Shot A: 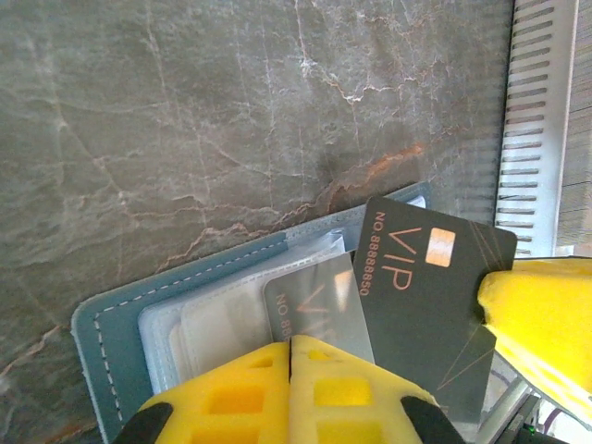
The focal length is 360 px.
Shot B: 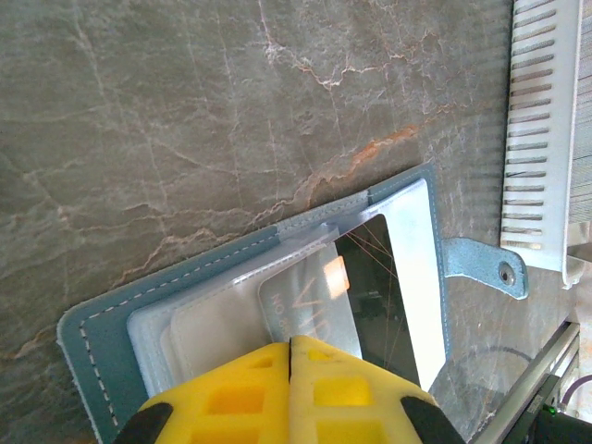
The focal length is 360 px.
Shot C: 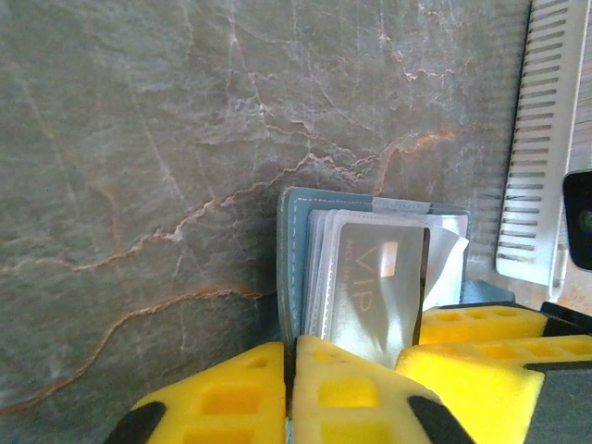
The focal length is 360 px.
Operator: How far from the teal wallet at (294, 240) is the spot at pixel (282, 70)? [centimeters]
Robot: 4.6
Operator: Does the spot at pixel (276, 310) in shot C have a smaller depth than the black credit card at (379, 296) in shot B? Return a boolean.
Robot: true
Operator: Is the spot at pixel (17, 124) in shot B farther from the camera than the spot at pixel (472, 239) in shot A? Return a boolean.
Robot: false
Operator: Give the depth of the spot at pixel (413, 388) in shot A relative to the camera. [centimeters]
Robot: 6.5
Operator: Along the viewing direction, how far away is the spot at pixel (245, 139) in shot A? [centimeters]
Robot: 9.9
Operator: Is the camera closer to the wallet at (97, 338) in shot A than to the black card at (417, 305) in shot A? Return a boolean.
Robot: true
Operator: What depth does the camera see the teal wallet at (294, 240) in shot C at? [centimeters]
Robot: 9.5
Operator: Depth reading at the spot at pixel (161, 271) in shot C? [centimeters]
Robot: 7.7
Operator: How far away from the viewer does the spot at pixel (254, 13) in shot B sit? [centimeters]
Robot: 10.0
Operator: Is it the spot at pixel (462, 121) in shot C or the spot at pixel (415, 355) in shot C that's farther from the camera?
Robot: spot at pixel (462, 121) in shot C
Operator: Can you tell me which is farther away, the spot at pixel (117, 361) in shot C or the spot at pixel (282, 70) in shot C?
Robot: spot at pixel (282, 70) in shot C
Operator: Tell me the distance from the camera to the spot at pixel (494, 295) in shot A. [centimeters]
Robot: 11.0
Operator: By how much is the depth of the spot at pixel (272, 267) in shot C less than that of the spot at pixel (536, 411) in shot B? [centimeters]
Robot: 24.6
